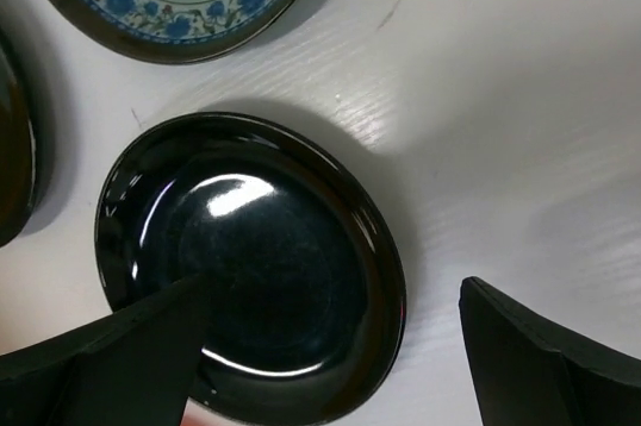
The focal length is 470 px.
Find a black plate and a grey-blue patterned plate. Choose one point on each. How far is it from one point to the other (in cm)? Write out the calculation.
Black plate: at (223, 194), depth: about 20.4 cm
Grey-blue patterned plate: at (156, 2), depth: about 18.3 cm
Offset across the image: about 7.8 cm
Depth offset = 20.4 - 18.3 = 2.1 cm
Distance = sqrt(offset across the image^2 + depth offset^2) = sqrt(7.8^2 + 2.1^2) = 8.1 cm
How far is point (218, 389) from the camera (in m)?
0.23
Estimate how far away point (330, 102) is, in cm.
17.9
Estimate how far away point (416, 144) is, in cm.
17.5
